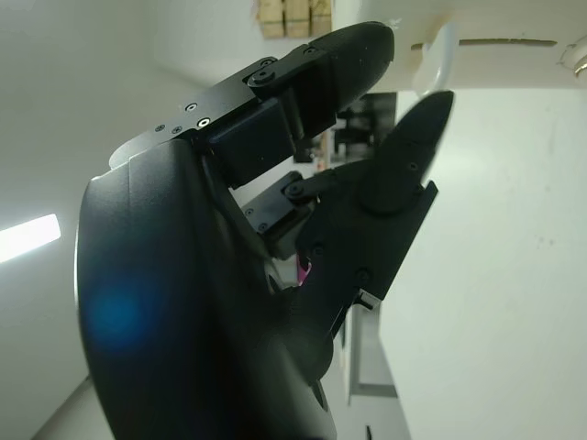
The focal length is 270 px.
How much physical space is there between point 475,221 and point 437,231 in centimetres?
10.1

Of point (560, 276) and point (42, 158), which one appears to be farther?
point (42, 158)

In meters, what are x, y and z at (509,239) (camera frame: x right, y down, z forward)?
(0.223, 0.027, 0.270)

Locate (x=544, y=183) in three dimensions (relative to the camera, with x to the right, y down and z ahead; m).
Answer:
(0.217, -0.025, 0.226)

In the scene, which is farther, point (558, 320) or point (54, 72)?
point (54, 72)

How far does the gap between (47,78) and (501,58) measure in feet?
11.19

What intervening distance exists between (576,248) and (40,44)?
3532 millimetres

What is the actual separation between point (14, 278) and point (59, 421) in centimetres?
185.4

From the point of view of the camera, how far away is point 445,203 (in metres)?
0.40

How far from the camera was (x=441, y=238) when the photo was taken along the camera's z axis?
16.17 inches

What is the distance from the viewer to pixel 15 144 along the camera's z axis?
7.396 feet

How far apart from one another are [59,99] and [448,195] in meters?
3.36

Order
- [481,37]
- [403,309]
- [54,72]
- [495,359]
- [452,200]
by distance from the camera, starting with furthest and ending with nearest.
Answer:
[54,72]
[403,309]
[452,200]
[495,359]
[481,37]

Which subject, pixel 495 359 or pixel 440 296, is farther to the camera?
pixel 440 296

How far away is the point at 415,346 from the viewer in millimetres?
525

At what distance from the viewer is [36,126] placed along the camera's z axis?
2385 millimetres

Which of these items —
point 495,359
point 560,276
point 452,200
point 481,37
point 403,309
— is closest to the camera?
point 481,37

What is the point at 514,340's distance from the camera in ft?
0.86

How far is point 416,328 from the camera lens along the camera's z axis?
517mm

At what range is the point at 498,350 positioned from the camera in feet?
0.94

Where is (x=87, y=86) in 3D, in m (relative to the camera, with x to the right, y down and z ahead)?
(-2.024, -1.288, 2.751)

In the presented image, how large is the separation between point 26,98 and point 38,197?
2.835 ft

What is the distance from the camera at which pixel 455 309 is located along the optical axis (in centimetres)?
37.5
